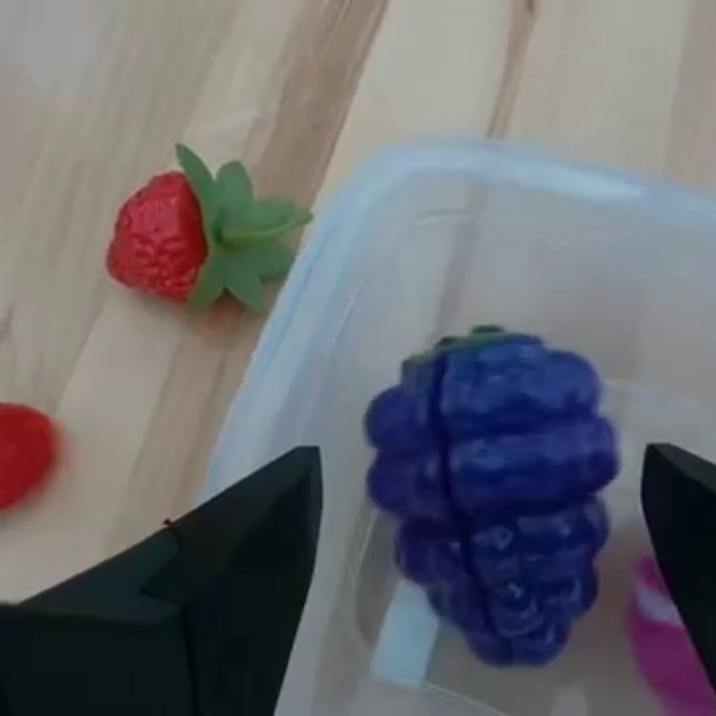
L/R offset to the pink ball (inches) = right by 1.3
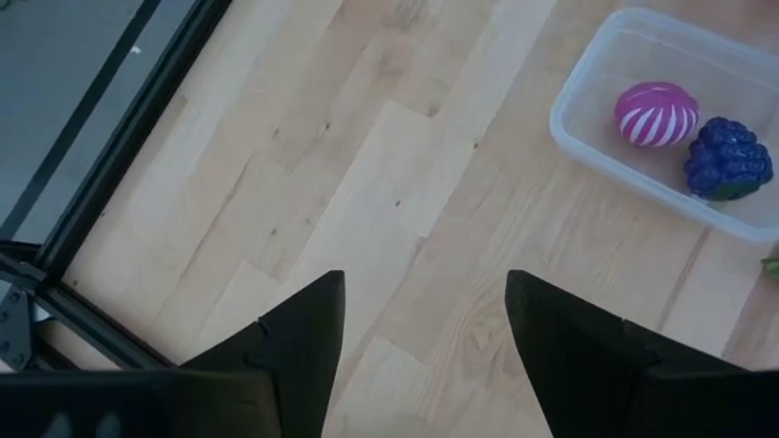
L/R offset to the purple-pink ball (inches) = right by 7.0
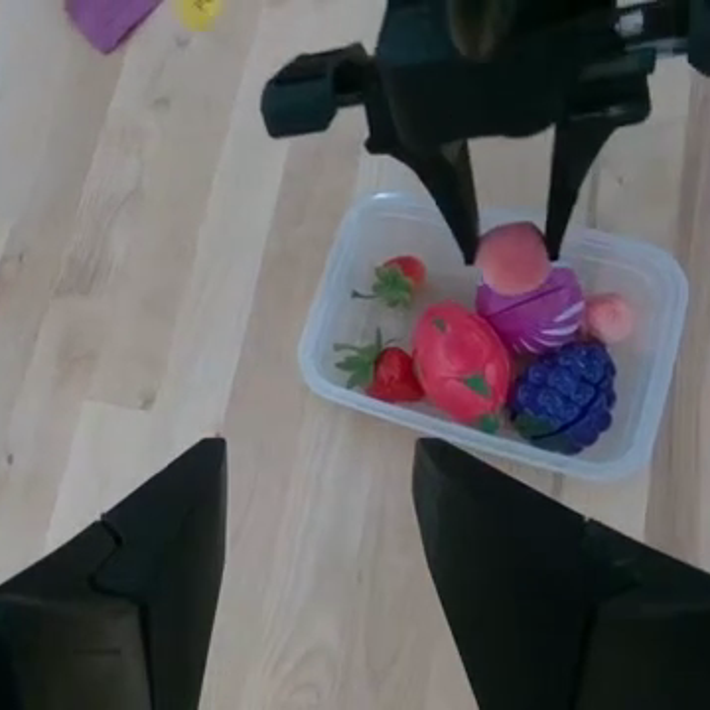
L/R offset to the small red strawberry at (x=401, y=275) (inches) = right by 2.6
